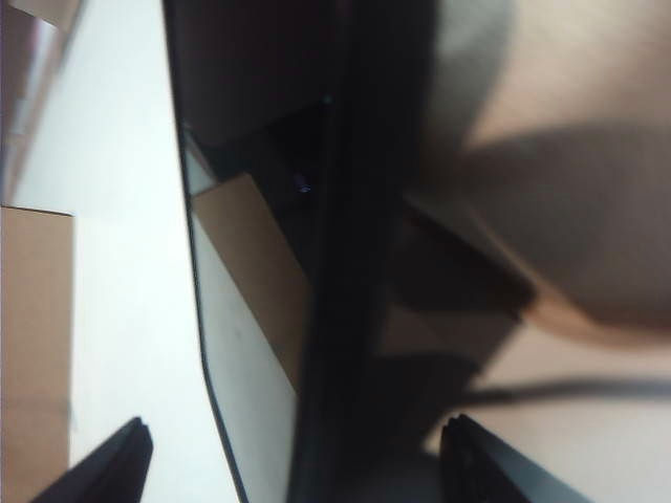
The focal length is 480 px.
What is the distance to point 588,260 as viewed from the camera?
87 mm

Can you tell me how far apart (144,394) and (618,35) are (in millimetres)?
249

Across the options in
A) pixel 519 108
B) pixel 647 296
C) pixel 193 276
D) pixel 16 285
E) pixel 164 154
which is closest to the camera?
pixel 647 296

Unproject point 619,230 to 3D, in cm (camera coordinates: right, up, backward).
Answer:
(4.8, 0.3, -8.4)

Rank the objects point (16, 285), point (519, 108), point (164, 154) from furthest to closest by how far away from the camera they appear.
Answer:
point (16, 285) > point (164, 154) > point (519, 108)

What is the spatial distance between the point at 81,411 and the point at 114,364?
0.265ft

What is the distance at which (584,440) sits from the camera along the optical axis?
0.277ft

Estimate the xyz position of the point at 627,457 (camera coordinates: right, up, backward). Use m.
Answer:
(0.047, -0.034, -0.079)

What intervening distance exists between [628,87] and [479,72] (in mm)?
33

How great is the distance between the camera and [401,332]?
119 mm

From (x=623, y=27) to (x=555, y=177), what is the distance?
0.094 feet

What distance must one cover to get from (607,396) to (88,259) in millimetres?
370

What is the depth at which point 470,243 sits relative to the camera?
0.106 m

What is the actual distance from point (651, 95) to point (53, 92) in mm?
633

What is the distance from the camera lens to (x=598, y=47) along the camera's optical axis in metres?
0.089

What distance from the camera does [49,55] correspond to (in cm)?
61.7

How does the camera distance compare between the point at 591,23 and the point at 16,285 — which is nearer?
the point at 591,23

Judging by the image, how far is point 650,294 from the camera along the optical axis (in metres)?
0.079

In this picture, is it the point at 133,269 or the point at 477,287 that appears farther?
the point at 133,269

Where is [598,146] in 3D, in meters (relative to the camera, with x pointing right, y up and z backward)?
(0.047, 0.019, -0.088)

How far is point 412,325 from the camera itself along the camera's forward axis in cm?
11.7

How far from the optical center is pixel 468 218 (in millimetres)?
107

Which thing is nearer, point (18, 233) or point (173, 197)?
point (173, 197)
